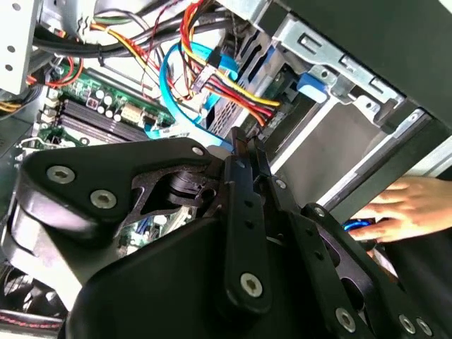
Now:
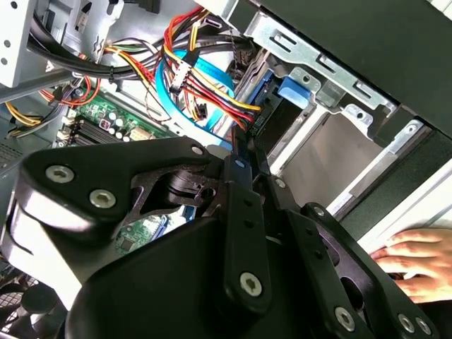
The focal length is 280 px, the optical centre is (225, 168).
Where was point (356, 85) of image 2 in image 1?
[371, 82]
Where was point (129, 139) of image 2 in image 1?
[121, 119]
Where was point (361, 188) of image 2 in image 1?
[365, 168]
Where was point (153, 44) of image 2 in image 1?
[138, 14]
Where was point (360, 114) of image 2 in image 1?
[369, 104]
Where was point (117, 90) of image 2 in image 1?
[101, 65]
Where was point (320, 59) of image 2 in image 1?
[343, 60]
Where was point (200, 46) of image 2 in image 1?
[199, 24]
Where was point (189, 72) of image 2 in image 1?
[214, 74]
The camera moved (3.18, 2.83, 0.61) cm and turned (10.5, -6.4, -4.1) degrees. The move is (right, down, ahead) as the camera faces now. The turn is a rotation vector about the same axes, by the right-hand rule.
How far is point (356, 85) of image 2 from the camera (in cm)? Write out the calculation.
In image 1: (371, 82)
Lens distortion: small
With the camera's turn undone = (371, 82) rotated by (-10.5, 6.4, 4.1) degrees = (411, 144)
Disparity in y = 144 - 85 = 59 px
Pixels from centre = 144 - 168 = -24 px
Depth = (focal length * move down - pixels from centre * move ahead) / disparity = (280 * 2.83 - (-24) * 0.61) / 59 = (792.4 - (-14.64)) / 59 = 807.04 / 59 = 13.7 cm
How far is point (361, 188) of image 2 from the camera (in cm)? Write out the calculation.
In image 1: (365, 168)
Lens distortion: small
With the camera's turn undone = (365, 168) rotated by (-10.5, 6.4, 4.1) degrees = (408, 234)
Disparity in x = 408 - 361 = 47 px
Pixels from centre = 408 - 225 = 183 px
Depth = (focal length * move right - pixels from centre * move ahead) / disparity = (280 * 3.18 - 183 * 0.61) / 47 = (890.4 - 111.63) / 47 = 778.77 / 47 = 16.6 cm
